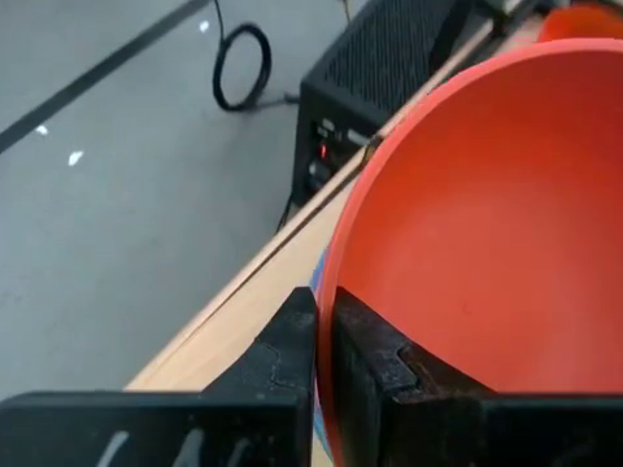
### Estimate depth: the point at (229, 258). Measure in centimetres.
128

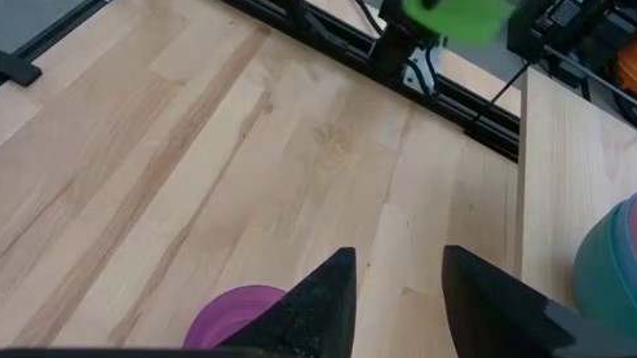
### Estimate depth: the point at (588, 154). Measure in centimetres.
48

